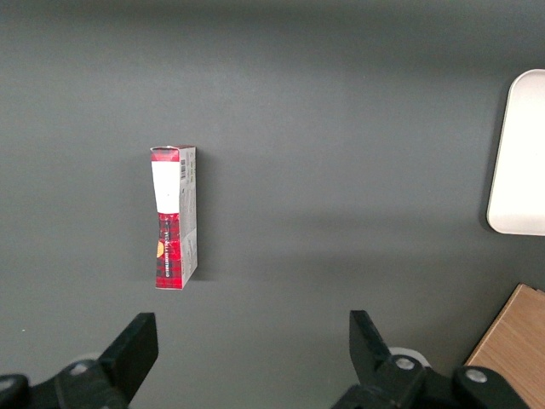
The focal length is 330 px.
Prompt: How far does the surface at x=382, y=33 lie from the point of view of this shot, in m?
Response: 0.492 m

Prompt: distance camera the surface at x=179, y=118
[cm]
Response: 51.4 cm

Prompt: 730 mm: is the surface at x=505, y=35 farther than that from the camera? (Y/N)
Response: N

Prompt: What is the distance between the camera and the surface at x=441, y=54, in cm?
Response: 49.8 cm

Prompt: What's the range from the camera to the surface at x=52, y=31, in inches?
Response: 19.3 in

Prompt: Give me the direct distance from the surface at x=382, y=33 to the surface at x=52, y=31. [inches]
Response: 19.4 in

